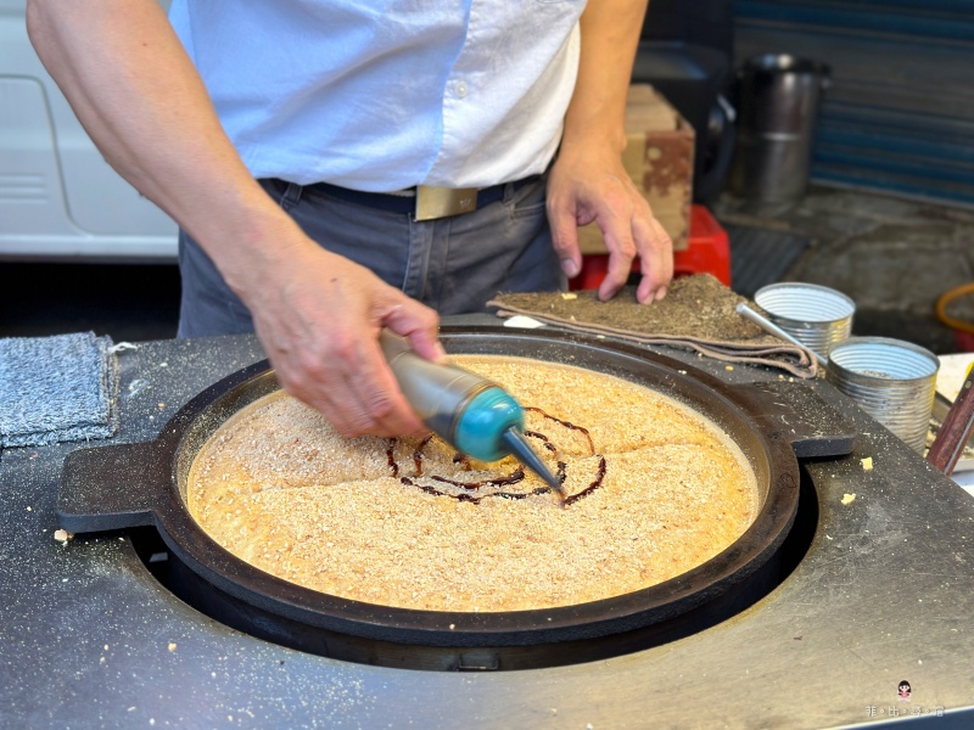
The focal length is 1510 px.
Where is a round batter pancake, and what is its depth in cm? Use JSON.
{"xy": [480, 506], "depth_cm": 120.4}
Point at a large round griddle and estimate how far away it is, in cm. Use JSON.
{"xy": [436, 632], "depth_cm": 106.4}
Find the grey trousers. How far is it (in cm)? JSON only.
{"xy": [397, 252], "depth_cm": 154.0}
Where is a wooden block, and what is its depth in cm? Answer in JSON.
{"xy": [655, 166], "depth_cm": 202.5}
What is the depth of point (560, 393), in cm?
137.1
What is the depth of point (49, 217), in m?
2.667
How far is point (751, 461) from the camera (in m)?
1.267
